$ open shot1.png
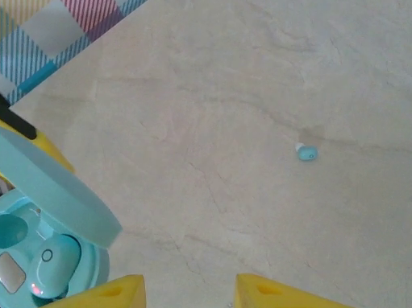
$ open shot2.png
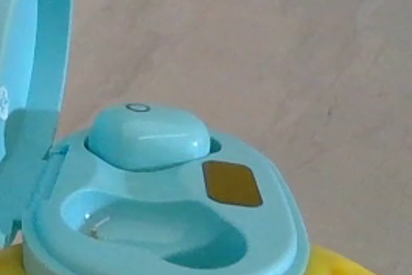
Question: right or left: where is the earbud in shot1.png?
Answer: left

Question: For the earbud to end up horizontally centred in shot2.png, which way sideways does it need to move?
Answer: right

